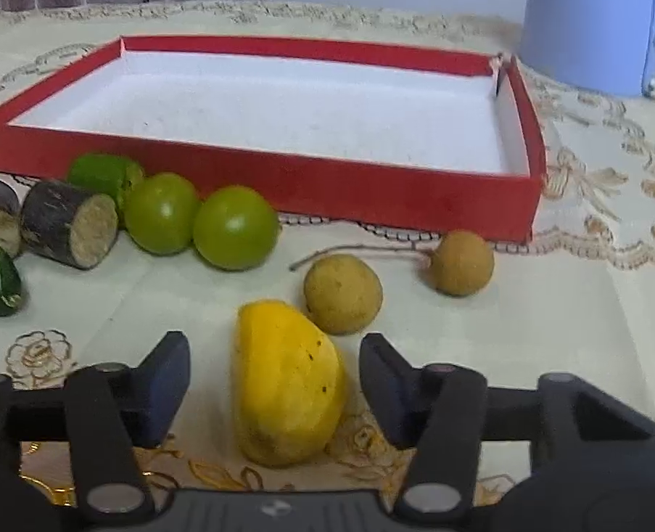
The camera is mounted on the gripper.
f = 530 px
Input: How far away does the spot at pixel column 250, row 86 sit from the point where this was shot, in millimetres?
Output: Around 390 millimetres.
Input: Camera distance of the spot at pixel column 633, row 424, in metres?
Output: Maybe 0.073 metres.
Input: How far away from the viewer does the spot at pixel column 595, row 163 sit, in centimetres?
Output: 31.9 centimetres.
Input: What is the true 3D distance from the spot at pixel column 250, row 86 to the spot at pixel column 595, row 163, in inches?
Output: They're about 10.0 inches apart.
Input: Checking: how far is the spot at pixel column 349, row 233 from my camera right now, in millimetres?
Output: Roughly 251 millimetres.
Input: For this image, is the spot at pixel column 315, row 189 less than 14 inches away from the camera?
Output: Yes.
